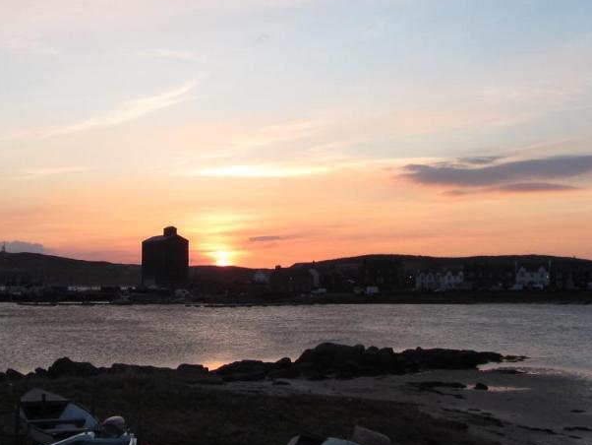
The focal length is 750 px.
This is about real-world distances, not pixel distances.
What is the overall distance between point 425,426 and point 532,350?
145 feet

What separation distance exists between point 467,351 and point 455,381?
38.7ft

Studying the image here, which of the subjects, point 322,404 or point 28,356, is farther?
point 28,356

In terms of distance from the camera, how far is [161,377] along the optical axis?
105 ft

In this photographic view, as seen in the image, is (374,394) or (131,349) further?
(131,349)

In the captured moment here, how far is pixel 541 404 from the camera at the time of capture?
36.4 metres

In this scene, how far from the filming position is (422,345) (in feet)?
241

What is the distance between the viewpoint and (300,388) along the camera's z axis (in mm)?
36803

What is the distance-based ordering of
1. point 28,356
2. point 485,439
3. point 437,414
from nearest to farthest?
1. point 485,439
2. point 437,414
3. point 28,356

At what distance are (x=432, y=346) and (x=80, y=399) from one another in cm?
5185

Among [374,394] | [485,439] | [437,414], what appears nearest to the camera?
[485,439]

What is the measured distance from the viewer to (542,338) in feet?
262

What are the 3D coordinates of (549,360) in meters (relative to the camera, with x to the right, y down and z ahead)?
(18.38, 10.18, 57.34)

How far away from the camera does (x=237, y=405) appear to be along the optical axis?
24609mm

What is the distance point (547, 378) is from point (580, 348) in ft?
76.6

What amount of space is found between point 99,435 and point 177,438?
119 inches

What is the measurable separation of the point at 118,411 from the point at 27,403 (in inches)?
164

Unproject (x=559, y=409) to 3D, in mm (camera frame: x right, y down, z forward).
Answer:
(11686, 8389, 35125)

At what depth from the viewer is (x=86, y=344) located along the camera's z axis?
2716 inches

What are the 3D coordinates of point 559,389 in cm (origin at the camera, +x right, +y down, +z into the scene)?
(1382, 888, 4155)

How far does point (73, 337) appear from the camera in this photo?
251 ft

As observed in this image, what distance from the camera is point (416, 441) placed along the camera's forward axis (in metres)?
21.3

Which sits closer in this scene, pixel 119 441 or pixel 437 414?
pixel 119 441
